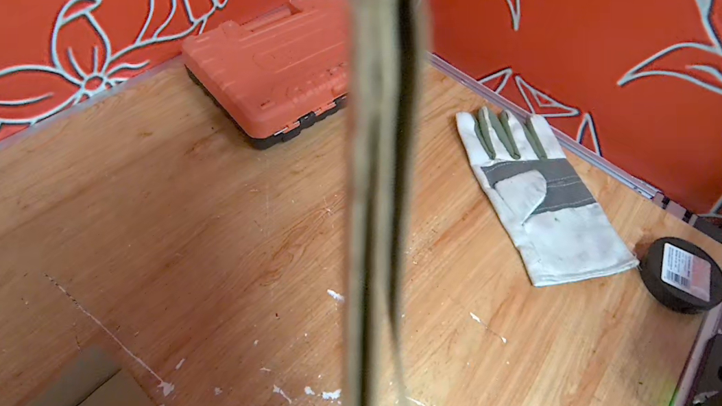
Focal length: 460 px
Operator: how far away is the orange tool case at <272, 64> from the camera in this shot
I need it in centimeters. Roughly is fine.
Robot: That's 60 cm.
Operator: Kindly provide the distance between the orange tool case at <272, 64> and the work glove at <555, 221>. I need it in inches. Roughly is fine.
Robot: That's roughly 16 in.
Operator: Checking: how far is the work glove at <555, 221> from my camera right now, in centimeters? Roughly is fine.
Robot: The camera is 55 cm from the work glove at <555, 221>.
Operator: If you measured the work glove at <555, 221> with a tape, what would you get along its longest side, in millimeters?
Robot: Around 251 mm long.
